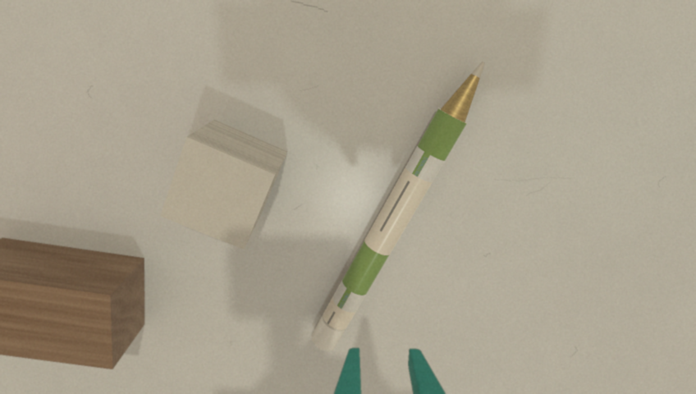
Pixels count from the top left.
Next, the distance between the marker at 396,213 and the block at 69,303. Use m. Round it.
0.13m
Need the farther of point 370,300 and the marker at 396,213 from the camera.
Point 370,300
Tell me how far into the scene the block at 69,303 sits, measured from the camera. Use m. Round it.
0.16m
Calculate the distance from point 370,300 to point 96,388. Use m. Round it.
0.14m
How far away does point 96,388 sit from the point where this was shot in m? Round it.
0.21m
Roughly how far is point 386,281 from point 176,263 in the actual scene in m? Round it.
0.09m
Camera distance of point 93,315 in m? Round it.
0.16m
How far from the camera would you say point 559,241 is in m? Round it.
0.18m
